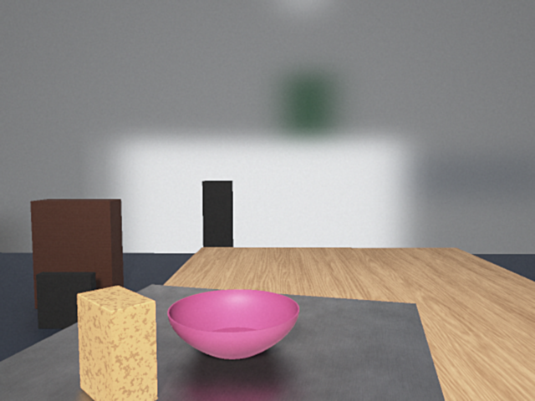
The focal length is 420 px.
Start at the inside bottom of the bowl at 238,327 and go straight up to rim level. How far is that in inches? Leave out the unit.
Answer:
1.5
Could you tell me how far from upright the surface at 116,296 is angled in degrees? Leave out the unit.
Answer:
90
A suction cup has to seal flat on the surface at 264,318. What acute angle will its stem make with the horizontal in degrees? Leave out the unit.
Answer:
49
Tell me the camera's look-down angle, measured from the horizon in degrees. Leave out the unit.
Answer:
4
